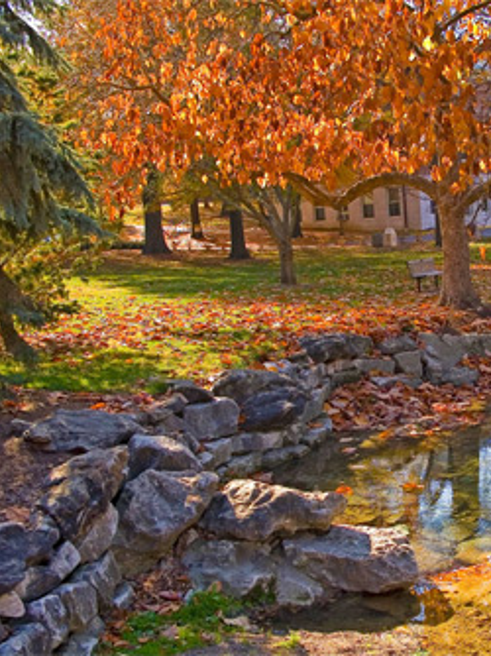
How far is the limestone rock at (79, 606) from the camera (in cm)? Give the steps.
Edges: (67, 582), (85, 627)
Physical size ≈ 31.4 cm
Size in pixels = √((85 − 67)² + (627 − 582)²) = 48 px
Focal length ≈ 880 px
Distance = focal length × physical size ÷ size in pixels = 880 × 31.4 ÷ 48 = 575.7 cm
